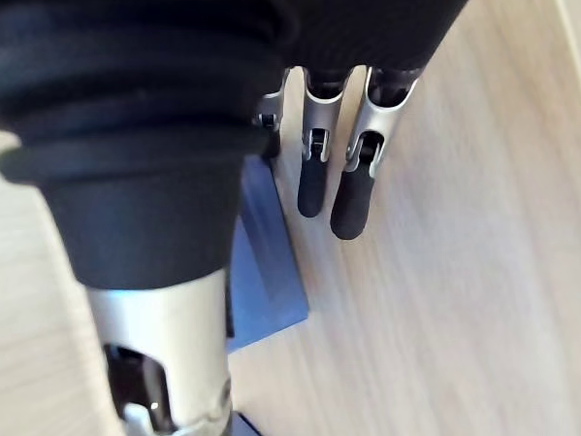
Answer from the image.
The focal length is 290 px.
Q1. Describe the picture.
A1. A robotic hand with black and silver fingers is above a flat blue object on a pale wood-grain surface.

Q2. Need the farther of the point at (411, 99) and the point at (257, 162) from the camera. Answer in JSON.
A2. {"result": "point at (257, 162)"}

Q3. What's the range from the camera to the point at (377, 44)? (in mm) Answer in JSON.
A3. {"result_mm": 67}

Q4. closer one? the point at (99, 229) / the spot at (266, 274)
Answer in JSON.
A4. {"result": "point at (99, 229)"}

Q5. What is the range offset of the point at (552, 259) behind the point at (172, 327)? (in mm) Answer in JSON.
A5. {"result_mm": 41}

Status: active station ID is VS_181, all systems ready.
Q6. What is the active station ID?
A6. VS_181

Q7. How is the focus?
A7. Somewhat soft and blurry

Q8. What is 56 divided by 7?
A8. 56 divided by 7 is 8.

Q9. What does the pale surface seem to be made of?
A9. Wood or wood-look laminate

